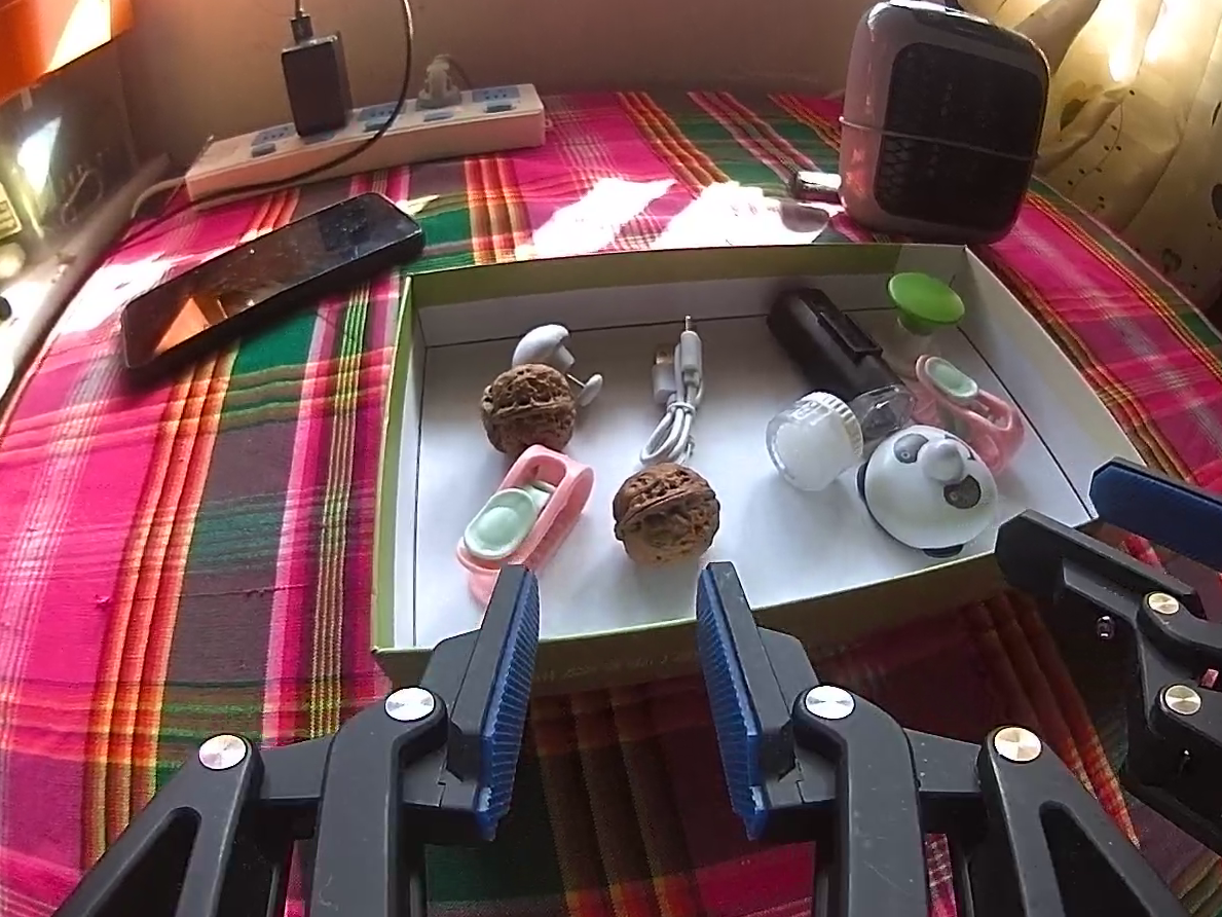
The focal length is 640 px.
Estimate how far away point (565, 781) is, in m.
0.137
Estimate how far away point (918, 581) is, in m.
0.142
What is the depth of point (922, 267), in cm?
25.4
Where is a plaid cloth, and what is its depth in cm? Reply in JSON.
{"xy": [160, 569], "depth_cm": 16.9}
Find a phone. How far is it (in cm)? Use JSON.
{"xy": [355, 240], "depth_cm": 28.5}
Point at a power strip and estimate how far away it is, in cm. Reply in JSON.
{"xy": [497, 118], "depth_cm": 37.4}
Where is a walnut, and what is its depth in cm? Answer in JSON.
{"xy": [663, 509], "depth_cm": 16.5}
